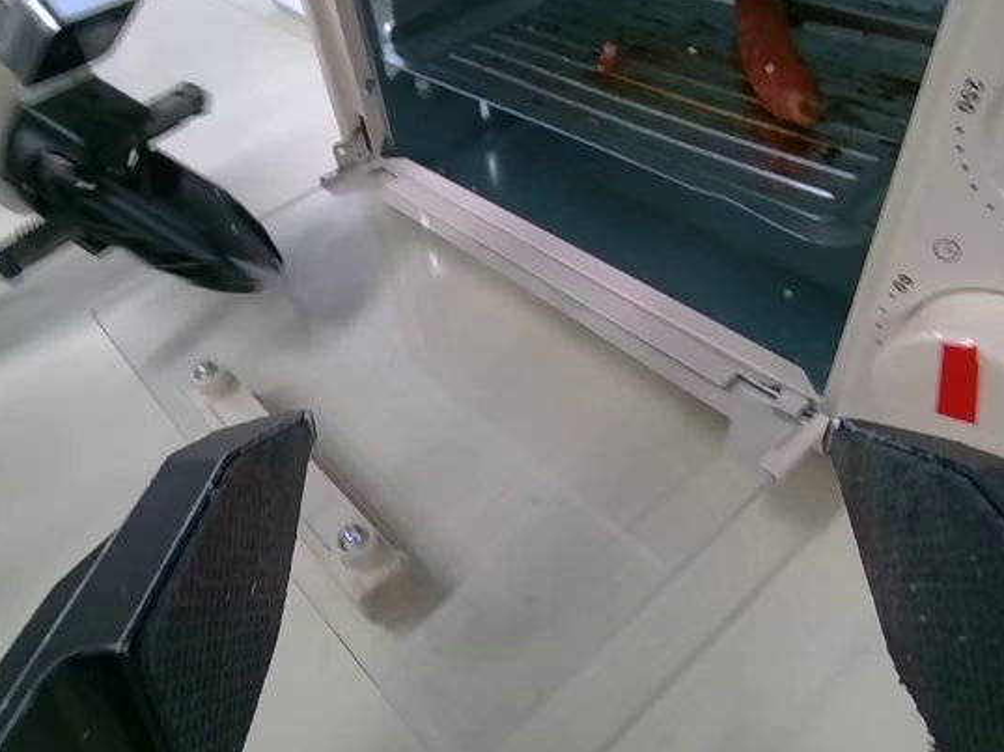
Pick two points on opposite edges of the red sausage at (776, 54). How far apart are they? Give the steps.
Actual size ≈ 2.2 cm
Edge pixels: (744, 68), (795, 47)
Apparent size = √((795 − 744)² + (68 − 47)²) = 55 px
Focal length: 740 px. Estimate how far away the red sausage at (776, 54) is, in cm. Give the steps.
Depth = focal length × actual size / apparent size = 740 × 2.2 / 55 = 29.6 cm
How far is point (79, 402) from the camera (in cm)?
32.5
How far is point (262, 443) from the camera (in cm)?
8.8
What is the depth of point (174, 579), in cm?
6.3
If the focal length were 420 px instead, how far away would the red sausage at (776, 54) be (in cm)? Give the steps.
Depth = focal length × actual size / apparent size = 420 × 2.2 / 55 = 16.8 cm
